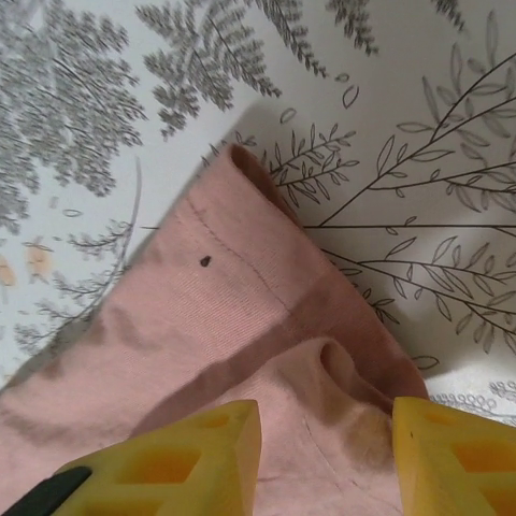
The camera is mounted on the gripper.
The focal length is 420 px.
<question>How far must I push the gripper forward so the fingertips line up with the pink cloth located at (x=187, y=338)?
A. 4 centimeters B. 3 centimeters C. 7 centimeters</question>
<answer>A.</answer>
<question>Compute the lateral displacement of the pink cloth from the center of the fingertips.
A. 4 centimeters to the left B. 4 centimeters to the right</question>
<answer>A.</answer>
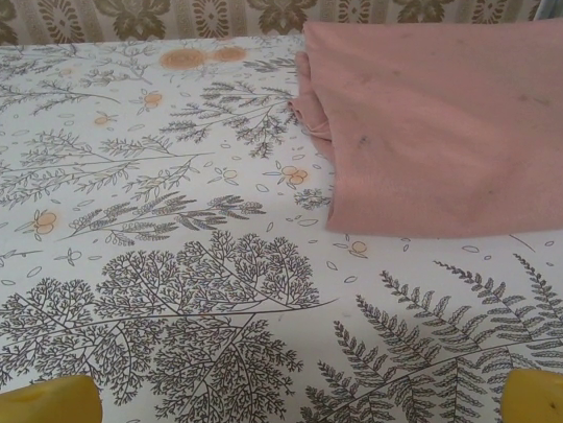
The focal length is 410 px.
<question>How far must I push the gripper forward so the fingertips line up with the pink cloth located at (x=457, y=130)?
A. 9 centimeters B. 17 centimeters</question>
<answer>B.</answer>
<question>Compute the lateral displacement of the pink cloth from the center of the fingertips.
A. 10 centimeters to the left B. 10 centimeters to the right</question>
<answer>B.</answer>
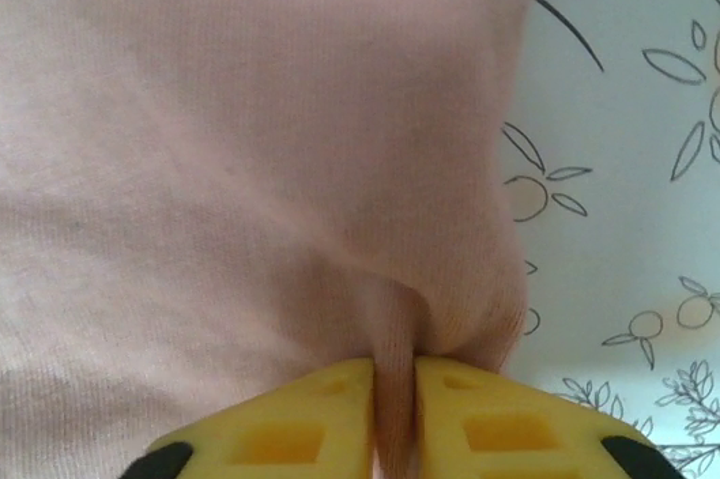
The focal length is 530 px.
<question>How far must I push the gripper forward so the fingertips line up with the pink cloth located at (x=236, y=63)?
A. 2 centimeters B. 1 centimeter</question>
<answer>B.</answer>
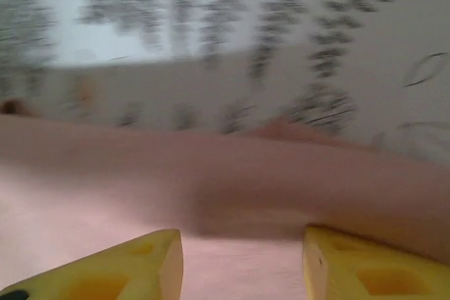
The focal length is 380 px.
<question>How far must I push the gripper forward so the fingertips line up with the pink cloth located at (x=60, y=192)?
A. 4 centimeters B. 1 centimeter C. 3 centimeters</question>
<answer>A.</answer>
